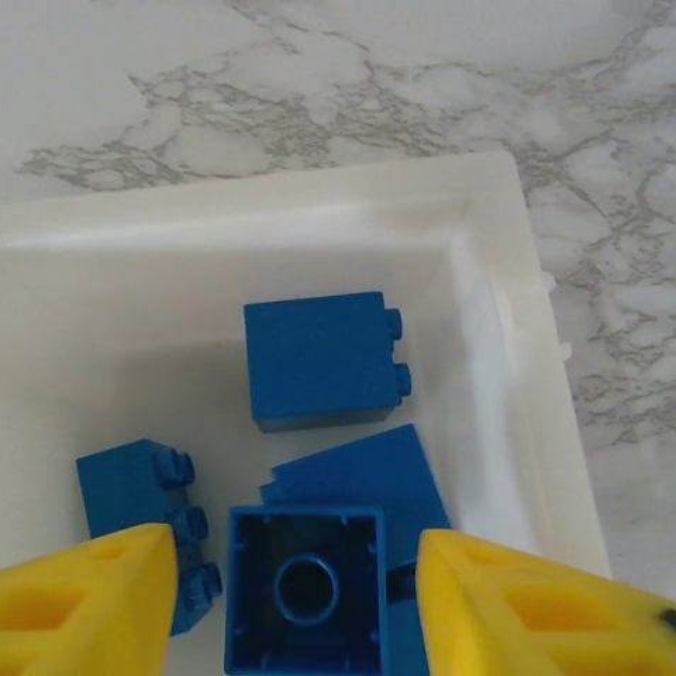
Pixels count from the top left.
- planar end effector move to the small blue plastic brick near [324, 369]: right 0.3 in / up 0.2 in
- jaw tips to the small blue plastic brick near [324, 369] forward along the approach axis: 2.4 in
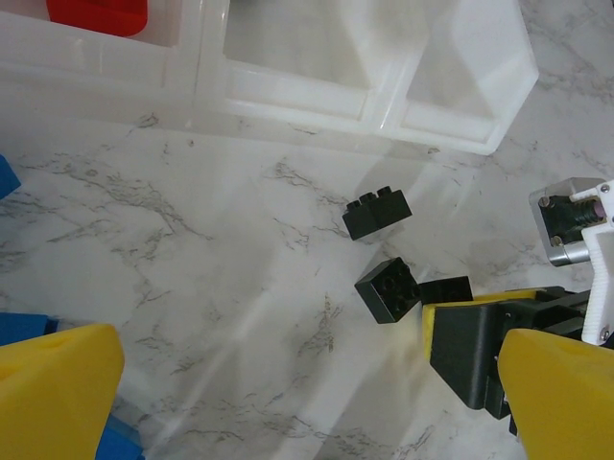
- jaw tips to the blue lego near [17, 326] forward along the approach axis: 1.4 in
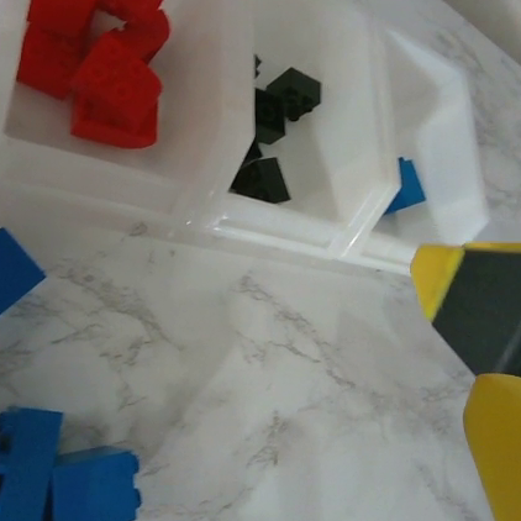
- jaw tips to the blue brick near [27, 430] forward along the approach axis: 3.0 in
